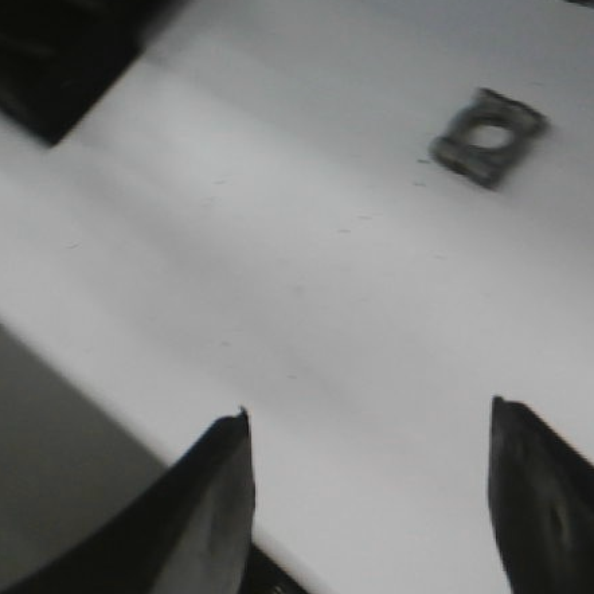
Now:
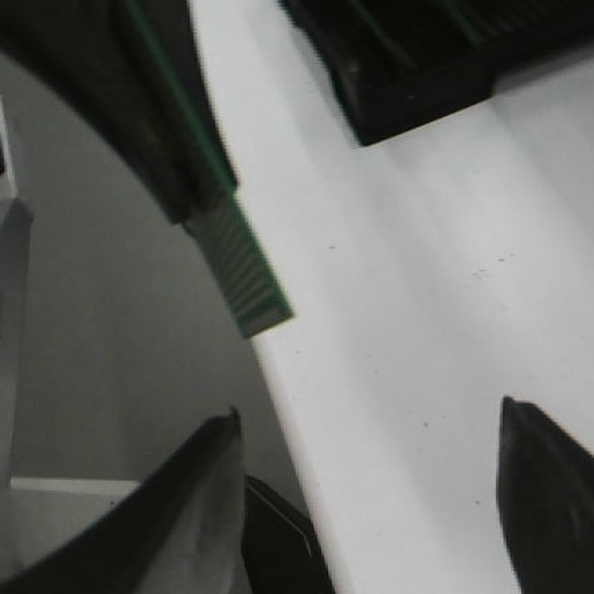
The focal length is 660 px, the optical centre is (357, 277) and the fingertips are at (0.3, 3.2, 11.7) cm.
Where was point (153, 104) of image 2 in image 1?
out of view
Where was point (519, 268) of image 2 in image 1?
[237, 182]
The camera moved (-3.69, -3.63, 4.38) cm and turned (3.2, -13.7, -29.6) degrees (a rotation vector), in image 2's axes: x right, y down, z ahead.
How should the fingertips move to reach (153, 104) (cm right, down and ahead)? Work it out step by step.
Same point in image 1: out of view, so can't triangulate
Estimated depth ~ 14.8 cm
Right of the camera = (x - centre x) * depth / focal length = (153 - 357) * 14.8 / 660 = -4.6 cm
Down from the camera = (y - centre y) * depth / focal length = (104 - 277) * 14.8 / 660 = -3.9 cm
From the fingertips = (right, down, depth) - fingertips = (-4.6, -3.9, 14.8) - (0.3, 3.2, 11.7) = (-4.9, -7.1, 3.1) cm
Between the fingers? no
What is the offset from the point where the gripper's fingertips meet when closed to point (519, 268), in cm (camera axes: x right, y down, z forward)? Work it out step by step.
Same point in image 1: (237, 182)
Lens distortion: small
With the camera's turn undone = (237, 182) rotated by (-3.2, 13.7, 29.6) degrees = (442, 212)
Shift in x = 442 - 519 = -77 px
Pixels from centre = 442 - 357 = 85 px
Depth = (focal length * move right - pixels from centre * move ahead) / shift = (660 * (-3.69) - 85 * 4.38) / (-77) = (-2435.4 - 372.3) / (-77) = -2807.7 / (-77) = 36.5 cm
Right of the camera = (x - centre x) * depth / focal length = (519 - 357) * 36.5 / 660 = 9.0 cm
Down from the camera = (y - centre y) * depth / focal length = (268 - 277) * 36.5 / 660 = -0.5 cm
From the fingertips = (right, down, depth) - fingertips = (9.0, -0.5, 36.5) - (0.3, 3.2, 11.7) = (8.7, -3.7, 24.8) cm
Between the fingers? no
